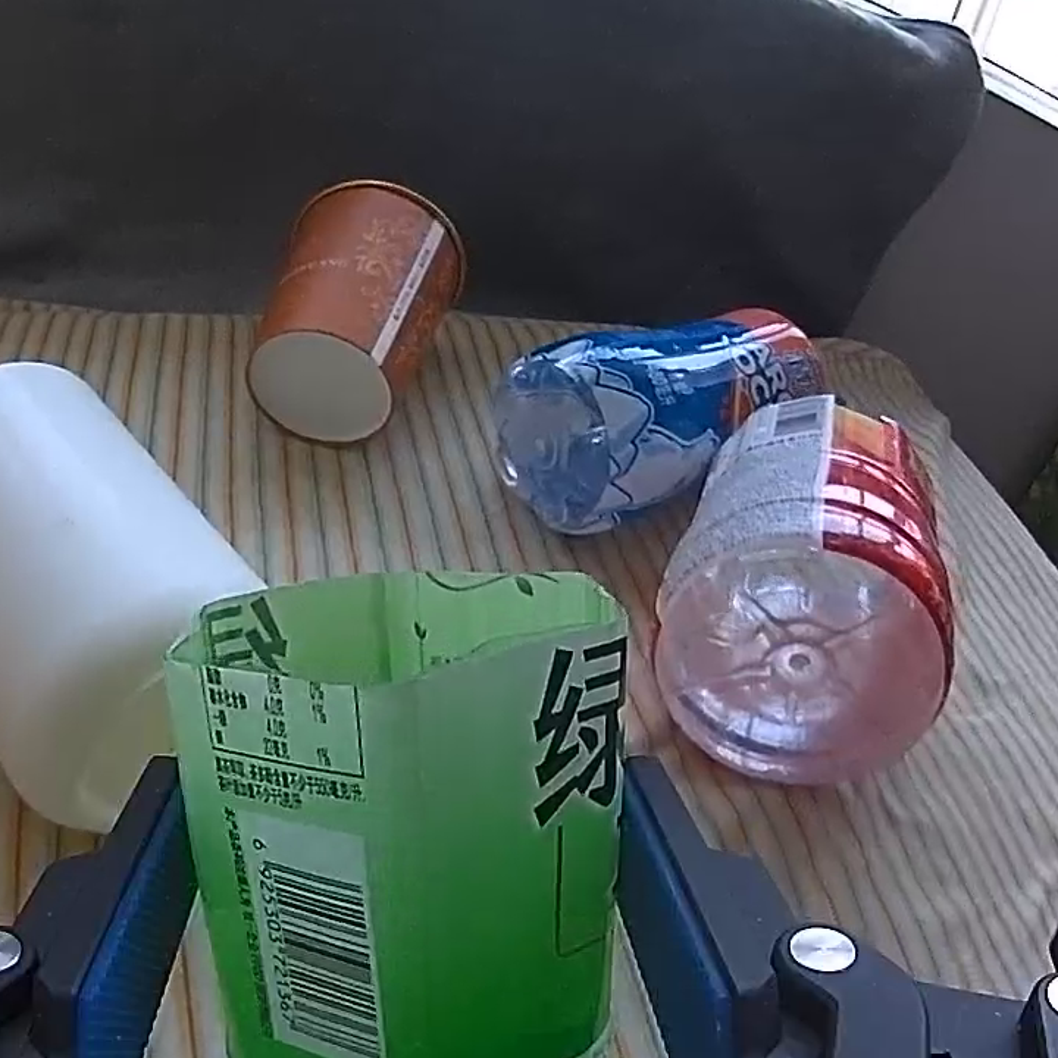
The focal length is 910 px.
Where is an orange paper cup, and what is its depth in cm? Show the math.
Pixel: (359, 309)
Edges: (278, 276), (424, 349)
Apparent size = sqrt((424 - 278)^2 + (349 - 276)^2) = 163 px
Real size ≈ 5.6 cm
Depth = focal length * real size / apparent size = 910 * 5.6 / 163 = 31.3 cm
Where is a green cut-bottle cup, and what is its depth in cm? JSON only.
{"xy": [407, 933], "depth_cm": 9.3}
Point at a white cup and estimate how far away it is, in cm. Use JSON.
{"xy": [49, 579], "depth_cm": 16.3}
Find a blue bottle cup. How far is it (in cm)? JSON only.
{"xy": [629, 435], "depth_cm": 26.7}
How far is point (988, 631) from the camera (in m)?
0.307
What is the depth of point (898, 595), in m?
0.190
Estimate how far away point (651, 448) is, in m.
0.270
